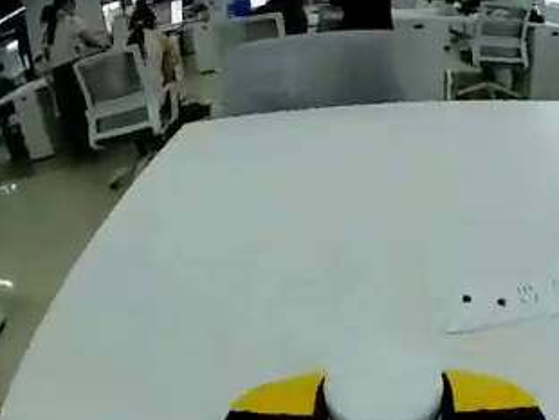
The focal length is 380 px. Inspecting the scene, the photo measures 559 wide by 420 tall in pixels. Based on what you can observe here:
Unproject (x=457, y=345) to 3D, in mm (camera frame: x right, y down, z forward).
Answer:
(140, 113, 273)

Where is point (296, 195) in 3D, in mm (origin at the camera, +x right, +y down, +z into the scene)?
(23, -20, 519)

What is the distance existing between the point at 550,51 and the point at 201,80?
4104 mm

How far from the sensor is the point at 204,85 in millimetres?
4570

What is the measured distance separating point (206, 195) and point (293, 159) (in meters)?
0.152

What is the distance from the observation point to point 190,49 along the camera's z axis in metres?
5.111

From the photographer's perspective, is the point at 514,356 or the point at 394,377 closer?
the point at 394,377

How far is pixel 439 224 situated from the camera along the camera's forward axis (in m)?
0.411

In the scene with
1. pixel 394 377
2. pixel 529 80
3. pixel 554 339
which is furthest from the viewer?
pixel 529 80

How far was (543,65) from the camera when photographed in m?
2.419

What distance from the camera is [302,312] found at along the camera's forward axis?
1.121 feet

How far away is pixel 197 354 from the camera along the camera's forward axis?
323mm

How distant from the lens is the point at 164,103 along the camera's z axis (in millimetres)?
2365

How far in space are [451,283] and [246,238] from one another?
0.786ft

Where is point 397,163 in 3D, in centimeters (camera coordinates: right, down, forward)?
(17.5, -7.1, 54.7)

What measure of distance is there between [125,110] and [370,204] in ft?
6.841

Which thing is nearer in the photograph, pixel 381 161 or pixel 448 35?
pixel 381 161

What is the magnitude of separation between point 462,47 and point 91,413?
328.8 centimetres

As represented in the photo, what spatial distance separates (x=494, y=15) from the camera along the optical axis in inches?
94.16

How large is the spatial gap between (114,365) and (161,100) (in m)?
2.160

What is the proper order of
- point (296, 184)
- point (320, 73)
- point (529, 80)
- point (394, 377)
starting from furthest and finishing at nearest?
point (529, 80) → point (320, 73) → point (296, 184) → point (394, 377)

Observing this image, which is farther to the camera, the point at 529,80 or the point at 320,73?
the point at 529,80

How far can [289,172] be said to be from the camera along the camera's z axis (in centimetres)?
57.7
